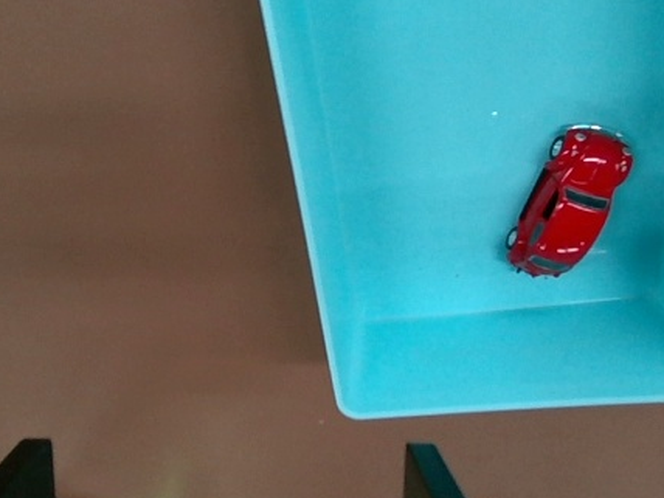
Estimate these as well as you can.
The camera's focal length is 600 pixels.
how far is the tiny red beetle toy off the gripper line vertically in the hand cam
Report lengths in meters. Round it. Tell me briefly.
Just 0.06 metres up.
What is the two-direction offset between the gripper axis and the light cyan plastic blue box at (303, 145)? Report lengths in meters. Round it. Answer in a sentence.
You'd move 0.03 metres right and 0.09 metres up.
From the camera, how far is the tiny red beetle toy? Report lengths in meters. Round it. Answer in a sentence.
Its depth is about 0.38 metres.
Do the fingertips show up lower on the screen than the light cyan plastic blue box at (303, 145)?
Yes.
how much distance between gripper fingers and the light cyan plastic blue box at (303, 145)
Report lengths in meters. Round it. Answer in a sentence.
I'd put it at 0.21 metres.
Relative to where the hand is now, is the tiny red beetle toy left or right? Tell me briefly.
Right for the tiny red beetle toy.
